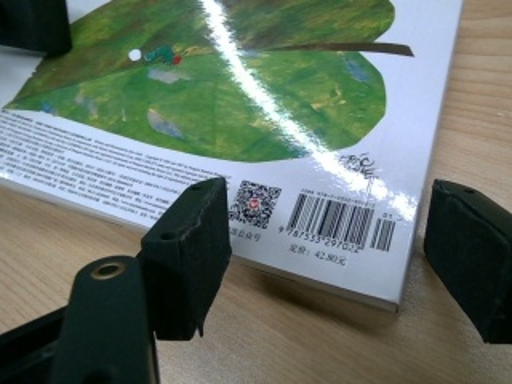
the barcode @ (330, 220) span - 21 mm
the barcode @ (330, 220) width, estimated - 10 mm
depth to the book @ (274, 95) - 118 mm
